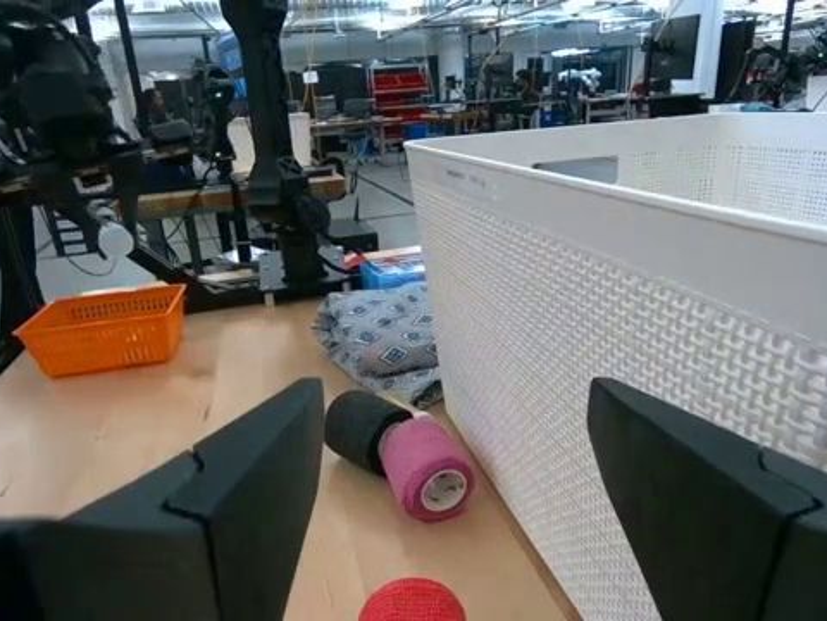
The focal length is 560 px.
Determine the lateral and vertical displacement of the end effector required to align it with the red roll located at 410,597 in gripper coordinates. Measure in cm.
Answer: 1.2 cm left; 14.3 cm down
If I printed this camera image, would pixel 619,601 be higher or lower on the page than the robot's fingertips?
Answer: lower
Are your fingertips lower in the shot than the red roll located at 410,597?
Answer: no
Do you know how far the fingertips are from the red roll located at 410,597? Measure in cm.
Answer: 16.7 cm
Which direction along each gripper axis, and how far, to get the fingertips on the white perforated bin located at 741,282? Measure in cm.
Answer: 6.6 cm right; 1.6 cm up; 2.9 cm forward
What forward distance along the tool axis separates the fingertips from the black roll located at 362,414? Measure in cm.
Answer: 24.8 cm
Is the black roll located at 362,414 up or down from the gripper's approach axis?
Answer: down
